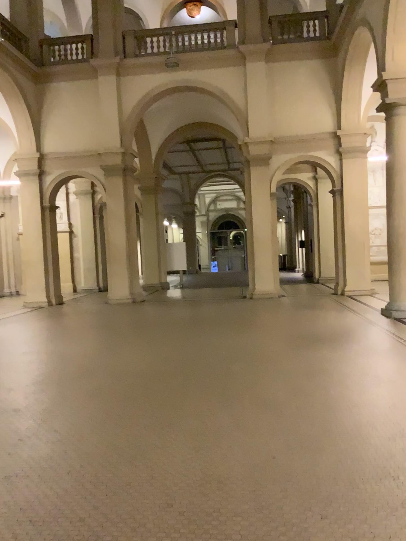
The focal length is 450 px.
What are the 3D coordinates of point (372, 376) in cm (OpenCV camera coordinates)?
(181, 119, 480)

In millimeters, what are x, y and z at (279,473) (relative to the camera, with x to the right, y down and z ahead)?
(496, 1344, 2896)

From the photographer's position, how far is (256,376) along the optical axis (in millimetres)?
4996

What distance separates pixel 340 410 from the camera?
394cm

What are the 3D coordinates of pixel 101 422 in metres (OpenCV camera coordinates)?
(-0.87, 1.37, 3.89)

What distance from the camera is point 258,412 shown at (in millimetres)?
3975

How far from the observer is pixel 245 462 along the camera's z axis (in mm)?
3055

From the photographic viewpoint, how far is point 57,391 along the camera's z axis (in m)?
4.77

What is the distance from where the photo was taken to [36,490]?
2818 millimetres

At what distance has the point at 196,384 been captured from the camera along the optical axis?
4.82 meters

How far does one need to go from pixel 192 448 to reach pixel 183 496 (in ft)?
2.12

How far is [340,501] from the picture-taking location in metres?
2.57

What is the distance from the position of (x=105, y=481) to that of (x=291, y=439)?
4.56 ft

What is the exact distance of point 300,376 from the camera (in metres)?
4.92
